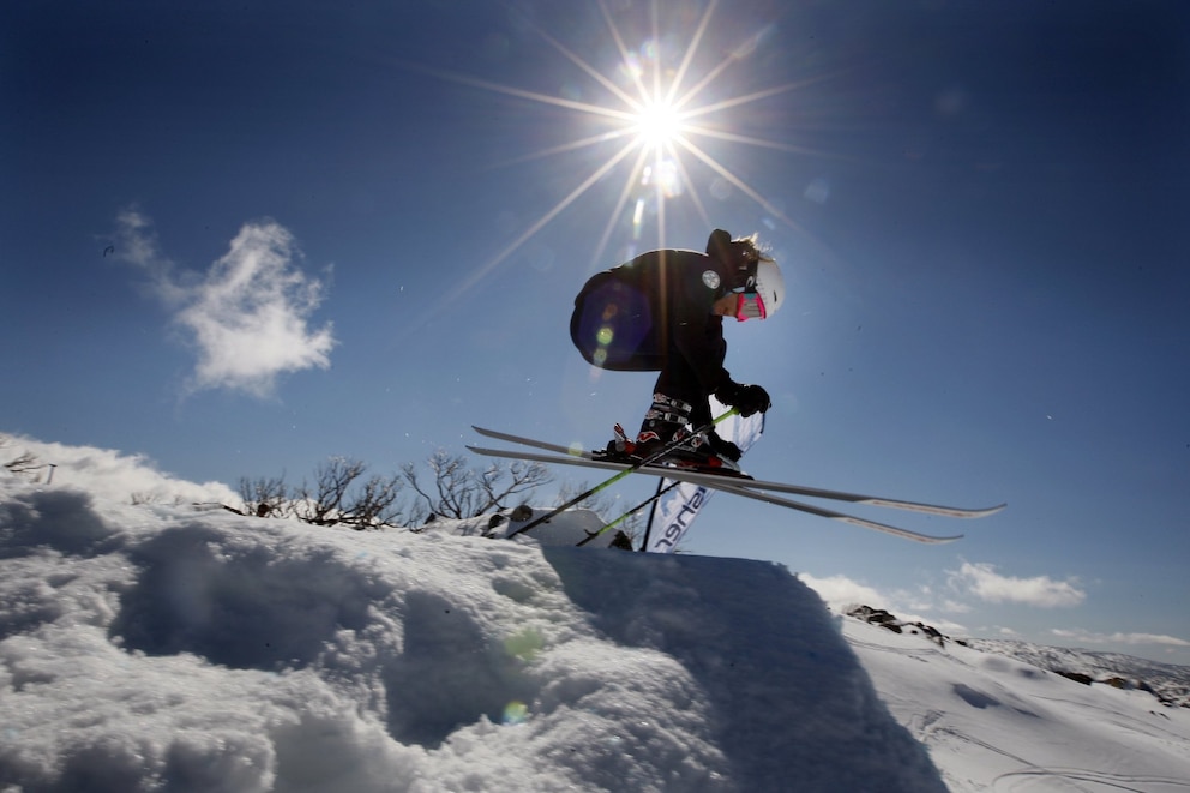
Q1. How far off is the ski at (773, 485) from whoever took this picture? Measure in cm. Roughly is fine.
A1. 196 centimetres

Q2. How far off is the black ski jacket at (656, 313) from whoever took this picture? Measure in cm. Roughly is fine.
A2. 222 centimetres

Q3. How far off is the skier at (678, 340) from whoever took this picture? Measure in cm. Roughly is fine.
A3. 213 centimetres

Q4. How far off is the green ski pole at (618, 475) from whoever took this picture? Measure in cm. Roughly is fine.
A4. 226 centimetres

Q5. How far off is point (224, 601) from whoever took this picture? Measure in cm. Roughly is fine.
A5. 104 centimetres

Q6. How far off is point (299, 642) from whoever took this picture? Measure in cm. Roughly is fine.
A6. 101 centimetres

